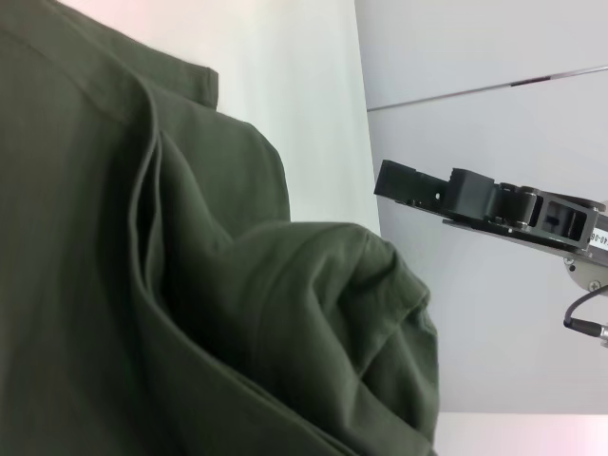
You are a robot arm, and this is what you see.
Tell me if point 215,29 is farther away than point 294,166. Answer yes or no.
no
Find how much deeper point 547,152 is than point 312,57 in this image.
Approximately 11.8 cm.
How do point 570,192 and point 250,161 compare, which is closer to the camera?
Point 250,161 is closest.
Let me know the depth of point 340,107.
Maybe 56.1 cm.
